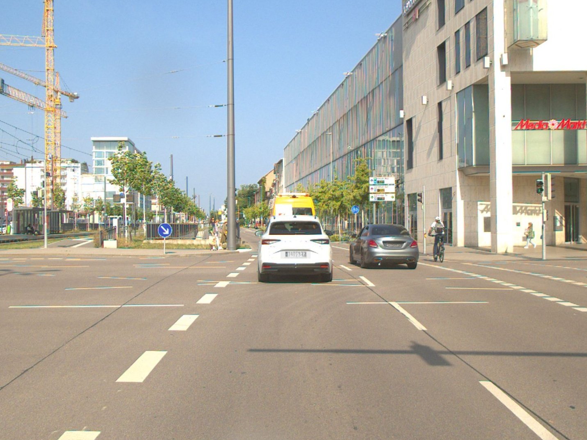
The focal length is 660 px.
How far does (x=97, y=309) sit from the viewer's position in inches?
436

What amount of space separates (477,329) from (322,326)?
214 centimetres

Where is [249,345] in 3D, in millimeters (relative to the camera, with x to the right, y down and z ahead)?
(-540, 1464, 8095)

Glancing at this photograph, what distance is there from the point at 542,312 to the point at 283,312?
423cm

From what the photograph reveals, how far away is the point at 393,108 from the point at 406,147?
5.88 m

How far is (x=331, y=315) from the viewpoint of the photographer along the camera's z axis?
10.7 meters

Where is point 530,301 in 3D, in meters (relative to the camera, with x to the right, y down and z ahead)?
(4.40, 1.43, 12.47)

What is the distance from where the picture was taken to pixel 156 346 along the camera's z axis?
790 centimetres

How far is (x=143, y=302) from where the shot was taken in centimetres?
1208

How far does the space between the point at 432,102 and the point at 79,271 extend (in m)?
31.5

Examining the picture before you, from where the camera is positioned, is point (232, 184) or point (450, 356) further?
point (232, 184)

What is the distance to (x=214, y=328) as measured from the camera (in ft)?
30.8

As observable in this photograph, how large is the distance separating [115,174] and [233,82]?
974 cm

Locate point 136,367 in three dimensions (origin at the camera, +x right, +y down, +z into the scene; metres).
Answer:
(-1.61, 1.44, 6.77)

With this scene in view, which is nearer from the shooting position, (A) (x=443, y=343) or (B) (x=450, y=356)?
(B) (x=450, y=356)

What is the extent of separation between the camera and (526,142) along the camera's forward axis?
38.5 meters

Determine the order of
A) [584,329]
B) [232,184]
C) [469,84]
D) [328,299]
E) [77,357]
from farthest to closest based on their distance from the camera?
[469,84]
[232,184]
[328,299]
[584,329]
[77,357]

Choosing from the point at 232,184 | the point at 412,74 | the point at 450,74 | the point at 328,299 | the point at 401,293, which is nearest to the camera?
the point at 328,299

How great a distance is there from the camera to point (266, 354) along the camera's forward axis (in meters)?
7.46

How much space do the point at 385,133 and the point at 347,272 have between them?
137 feet

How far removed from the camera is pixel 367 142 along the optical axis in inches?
2593

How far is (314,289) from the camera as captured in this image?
46.6ft

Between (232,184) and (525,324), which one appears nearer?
(525,324)
